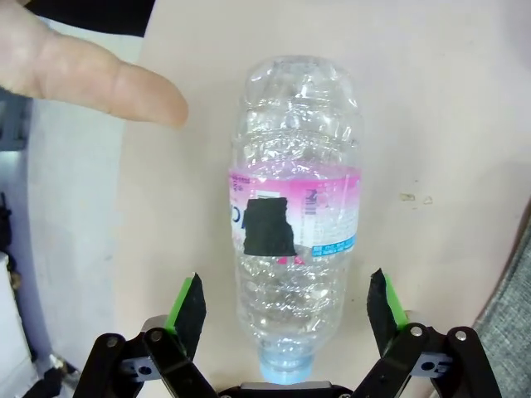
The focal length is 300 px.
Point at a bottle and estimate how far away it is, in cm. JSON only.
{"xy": [295, 169], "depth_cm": 11.0}
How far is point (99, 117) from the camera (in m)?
1.049
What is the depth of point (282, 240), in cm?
11.7
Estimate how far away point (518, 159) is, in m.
0.145
